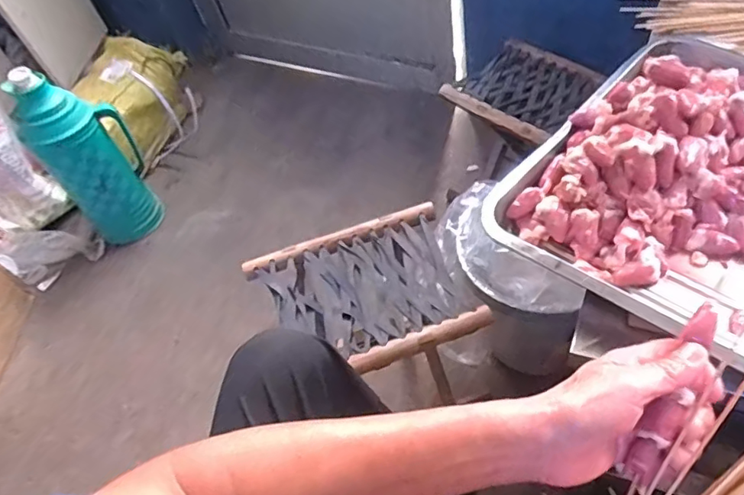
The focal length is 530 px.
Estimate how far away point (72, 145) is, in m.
0.990
